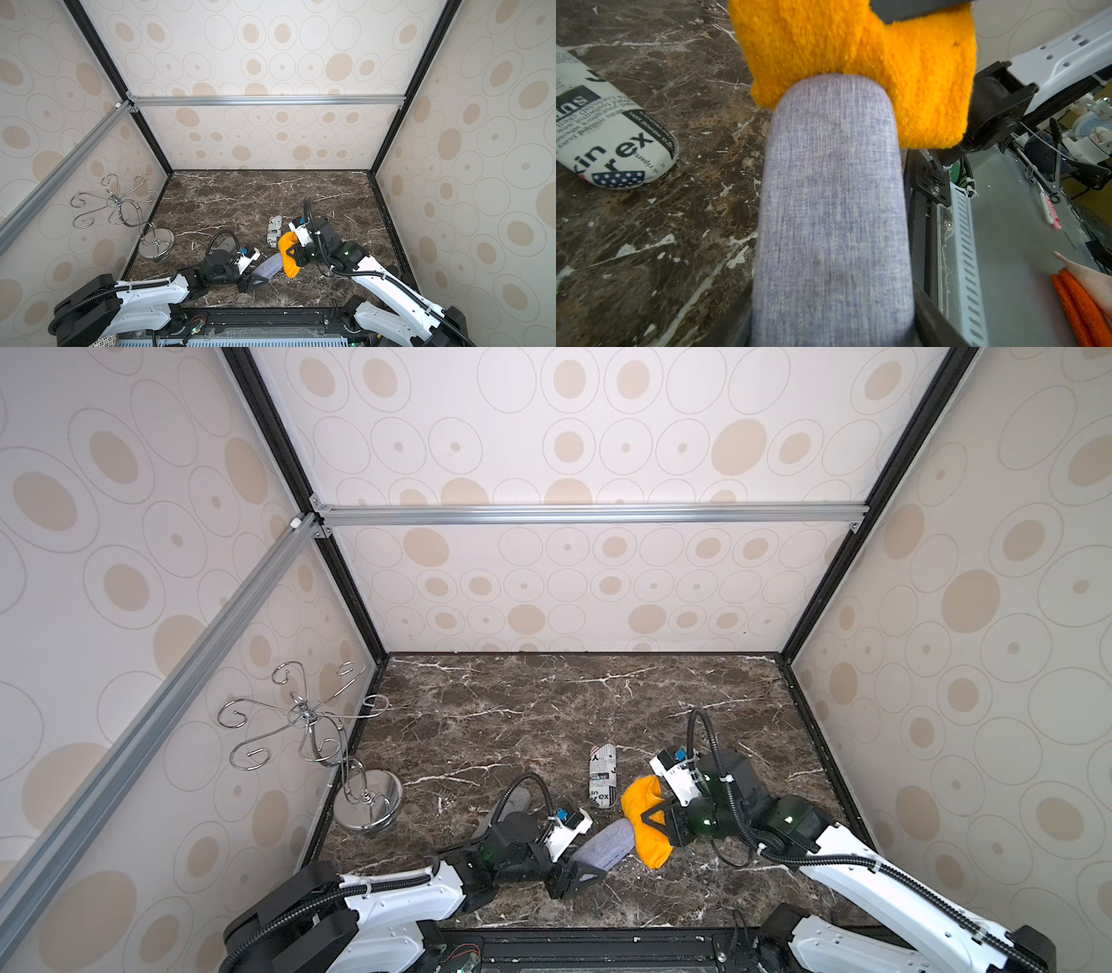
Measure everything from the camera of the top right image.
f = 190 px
does the spot at pixel (x=999, y=232) sit further than 70 cm away from the lens
=> no
depth from camera for the case at (x=832, y=210)
Use cm. Digits only.
=> 7.3
Calculate the distance from the cloth at (x=856, y=54) to the case at (x=832, y=210). Use cm. Digits only.
=> 6.3
Is the spot at pixel (x=610, y=253) nearer the camera than the cloth at (x=856, y=54) is?
=> no
I need the depth offset of the spot at pixel (x=701, y=284) relative to the spot at pixel (x=883, y=283), please. Use cm. Digits only.
=> 7.5
What depth would a depth sensor at the camera report for the spot at pixel (x=698, y=222)? Use cm. Digits only.
=> 16.2
